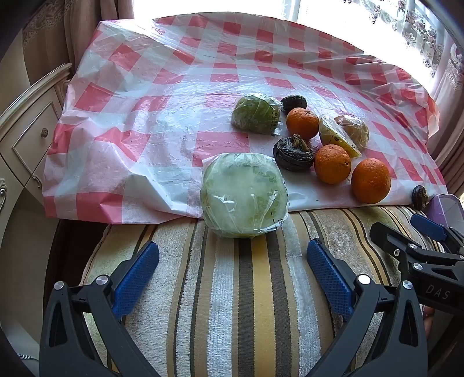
**Which half of the photo could be discarded by mistake without losing the oranges, right or left?**
Left.

**Which side of the oranges do I nudge, right or left, so it ends up farther from the middle of the image?**
Left.

